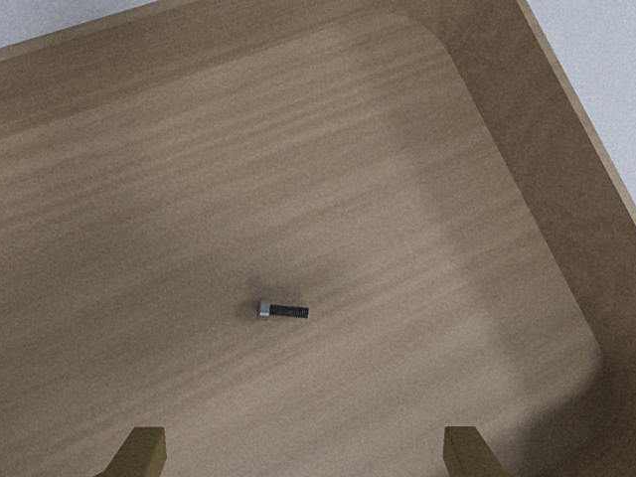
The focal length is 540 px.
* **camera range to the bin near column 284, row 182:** 23.7 cm
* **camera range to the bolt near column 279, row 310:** 21.9 cm
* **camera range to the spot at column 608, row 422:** 24.8 cm
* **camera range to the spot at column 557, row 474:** 23.6 cm
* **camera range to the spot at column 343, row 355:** 22.8 cm
